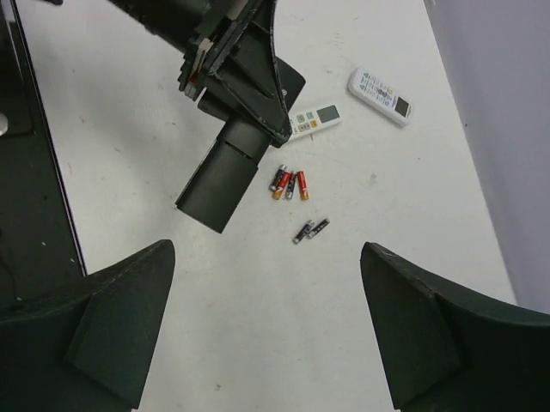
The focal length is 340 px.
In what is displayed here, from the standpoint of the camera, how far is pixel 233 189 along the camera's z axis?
0.260m

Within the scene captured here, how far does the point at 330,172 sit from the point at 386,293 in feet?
1.409

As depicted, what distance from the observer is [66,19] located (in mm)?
415

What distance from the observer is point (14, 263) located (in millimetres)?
358

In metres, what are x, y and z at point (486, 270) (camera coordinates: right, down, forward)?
(0.409, 0.127, 0.641)

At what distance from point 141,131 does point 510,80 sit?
0.641 meters

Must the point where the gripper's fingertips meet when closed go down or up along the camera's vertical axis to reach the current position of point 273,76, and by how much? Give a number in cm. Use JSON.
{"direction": "up", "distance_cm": 12.1}

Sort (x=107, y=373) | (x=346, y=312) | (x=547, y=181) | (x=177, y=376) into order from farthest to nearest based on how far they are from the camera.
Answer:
(x=547, y=181) > (x=346, y=312) > (x=177, y=376) > (x=107, y=373)

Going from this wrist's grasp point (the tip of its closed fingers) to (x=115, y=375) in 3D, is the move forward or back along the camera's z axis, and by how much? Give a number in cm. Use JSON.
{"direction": "back", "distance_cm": 5.7}

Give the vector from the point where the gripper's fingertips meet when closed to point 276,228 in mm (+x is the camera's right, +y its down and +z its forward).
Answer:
(7, 15, 335)

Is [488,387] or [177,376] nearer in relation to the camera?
[488,387]

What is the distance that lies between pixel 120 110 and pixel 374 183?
1.302 ft

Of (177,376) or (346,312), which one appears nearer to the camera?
(177,376)

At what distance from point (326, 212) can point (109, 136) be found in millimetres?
319

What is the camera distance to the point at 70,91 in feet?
1.330

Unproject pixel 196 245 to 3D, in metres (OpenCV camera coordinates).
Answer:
(-0.099, 0.052, 0.437)

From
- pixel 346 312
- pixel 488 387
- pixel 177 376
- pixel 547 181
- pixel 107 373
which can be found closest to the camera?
pixel 488 387

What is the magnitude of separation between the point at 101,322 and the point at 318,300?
437 mm

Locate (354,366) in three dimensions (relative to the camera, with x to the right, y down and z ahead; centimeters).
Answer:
(12.1, 24.0, 49.9)

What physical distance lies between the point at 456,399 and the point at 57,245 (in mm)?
414

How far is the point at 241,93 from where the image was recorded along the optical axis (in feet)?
0.848

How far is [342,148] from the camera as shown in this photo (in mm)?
550

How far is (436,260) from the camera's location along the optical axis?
23.40 inches

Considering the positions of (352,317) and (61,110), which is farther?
(352,317)

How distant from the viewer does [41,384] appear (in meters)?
0.065

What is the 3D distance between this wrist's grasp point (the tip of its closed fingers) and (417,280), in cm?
6.9

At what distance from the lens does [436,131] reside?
643 mm
